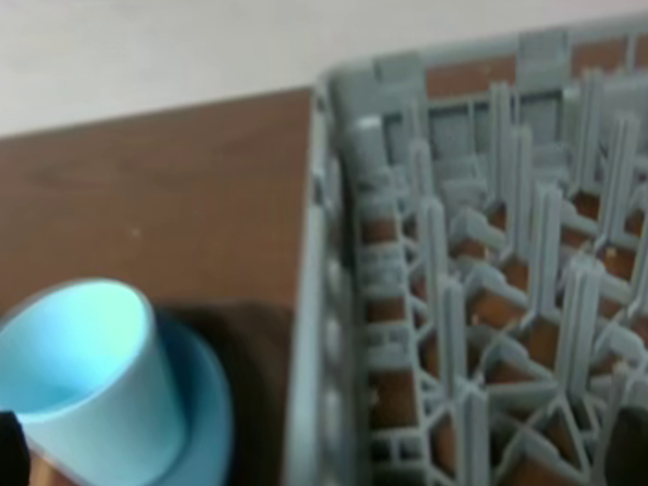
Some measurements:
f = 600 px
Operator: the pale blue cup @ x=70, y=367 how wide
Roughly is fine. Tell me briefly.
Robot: About 73 millimetres, judging by the image.
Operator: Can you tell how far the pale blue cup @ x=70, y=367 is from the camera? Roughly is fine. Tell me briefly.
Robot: Depth: 290 millimetres.
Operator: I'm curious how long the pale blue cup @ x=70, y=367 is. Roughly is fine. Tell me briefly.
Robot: Approximately 103 millimetres.
